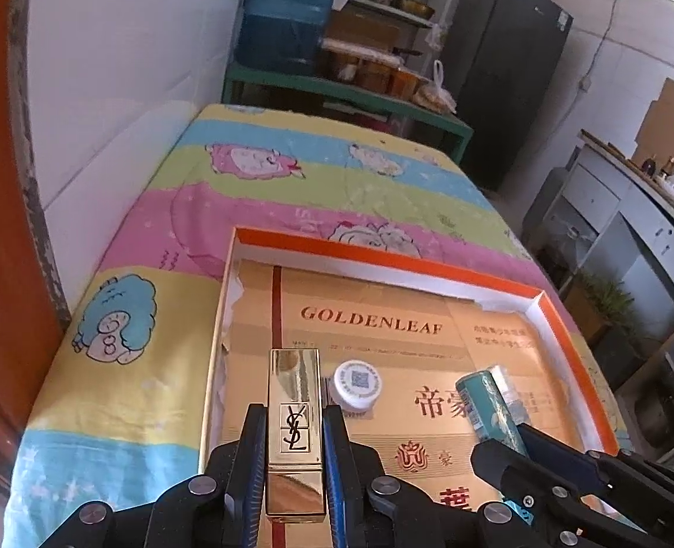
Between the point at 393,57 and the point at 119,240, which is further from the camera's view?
the point at 393,57

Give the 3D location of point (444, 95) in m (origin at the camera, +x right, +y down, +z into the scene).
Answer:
(0.376, -0.612, 1.097)

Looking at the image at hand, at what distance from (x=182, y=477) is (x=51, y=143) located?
186 millimetres

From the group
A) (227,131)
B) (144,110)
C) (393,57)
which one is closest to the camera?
(144,110)

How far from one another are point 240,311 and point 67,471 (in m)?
0.146

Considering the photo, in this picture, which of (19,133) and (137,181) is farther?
(137,181)

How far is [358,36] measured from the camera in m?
1.016

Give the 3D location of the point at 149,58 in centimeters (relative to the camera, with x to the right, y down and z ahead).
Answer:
(-16.2, -20.6, 26.0)

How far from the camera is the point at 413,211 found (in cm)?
43.9

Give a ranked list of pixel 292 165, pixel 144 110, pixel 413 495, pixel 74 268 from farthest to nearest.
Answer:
pixel 292 165, pixel 144 110, pixel 74 268, pixel 413 495

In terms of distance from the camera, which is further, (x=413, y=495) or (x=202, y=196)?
(x=202, y=196)

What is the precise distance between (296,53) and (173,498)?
1152 mm

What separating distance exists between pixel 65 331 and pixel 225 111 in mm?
502

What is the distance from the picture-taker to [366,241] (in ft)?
1.119

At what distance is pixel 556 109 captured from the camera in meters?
1.916

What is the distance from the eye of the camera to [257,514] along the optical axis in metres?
0.072

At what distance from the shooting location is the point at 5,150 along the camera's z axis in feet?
0.335

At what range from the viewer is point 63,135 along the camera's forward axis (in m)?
0.150

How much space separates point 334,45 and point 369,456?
1.174 metres

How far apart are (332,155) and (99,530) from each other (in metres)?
0.515

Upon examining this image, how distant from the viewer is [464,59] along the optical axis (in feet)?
5.836

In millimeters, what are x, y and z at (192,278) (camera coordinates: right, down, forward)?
(-102, 1, 242)

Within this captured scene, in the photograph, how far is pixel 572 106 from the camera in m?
1.793
